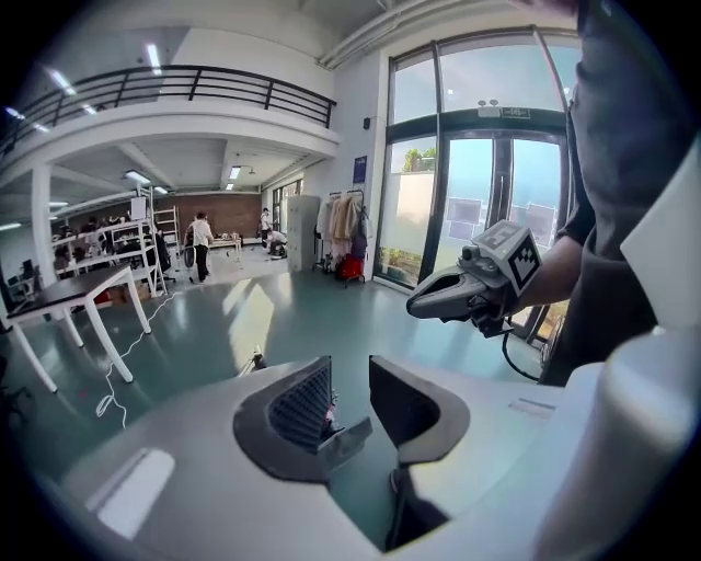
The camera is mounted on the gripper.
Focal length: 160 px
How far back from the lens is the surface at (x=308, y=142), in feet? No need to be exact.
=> 8 ft
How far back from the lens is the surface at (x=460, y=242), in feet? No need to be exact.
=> 6 ft
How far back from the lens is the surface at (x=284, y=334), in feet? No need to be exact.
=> 5 ft
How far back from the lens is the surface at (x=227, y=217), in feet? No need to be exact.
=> 18 ft
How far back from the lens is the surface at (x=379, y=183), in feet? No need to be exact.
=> 8 ft
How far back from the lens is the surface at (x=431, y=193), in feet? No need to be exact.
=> 7 ft
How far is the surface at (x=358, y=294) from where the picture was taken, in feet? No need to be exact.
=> 8 ft
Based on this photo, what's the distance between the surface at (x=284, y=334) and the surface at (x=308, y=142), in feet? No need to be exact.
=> 10 ft
